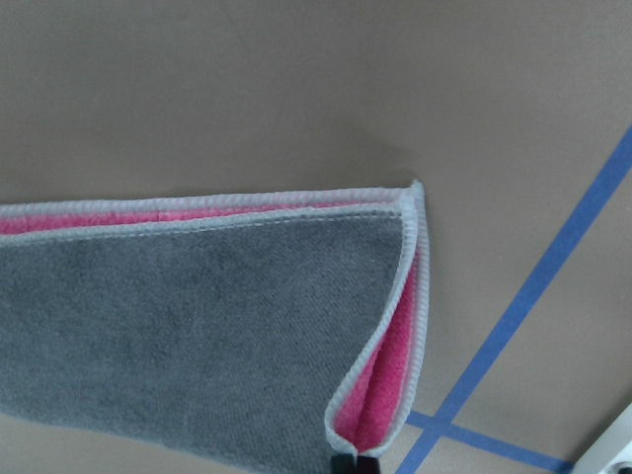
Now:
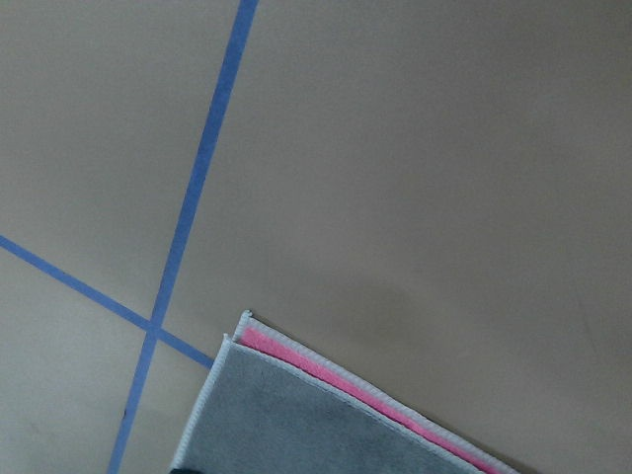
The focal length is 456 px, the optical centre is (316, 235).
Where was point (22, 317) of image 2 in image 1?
out of view
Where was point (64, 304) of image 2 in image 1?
out of view
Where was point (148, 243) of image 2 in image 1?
out of view
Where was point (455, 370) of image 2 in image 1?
[101, 124]
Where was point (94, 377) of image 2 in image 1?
out of view
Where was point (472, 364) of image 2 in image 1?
[118, 109]
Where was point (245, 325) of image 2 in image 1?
out of view
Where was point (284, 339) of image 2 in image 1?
out of view
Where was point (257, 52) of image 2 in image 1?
out of view
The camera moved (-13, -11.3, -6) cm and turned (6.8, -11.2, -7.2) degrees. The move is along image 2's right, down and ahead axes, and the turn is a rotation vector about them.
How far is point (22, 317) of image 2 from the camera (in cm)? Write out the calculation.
In image 1: out of view, so can't triangulate
Depth by eye ≈ 37.9 cm
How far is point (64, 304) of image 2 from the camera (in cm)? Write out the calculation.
In image 1: out of view, so can't triangulate
Depth by eye ≈ 35.9 cm
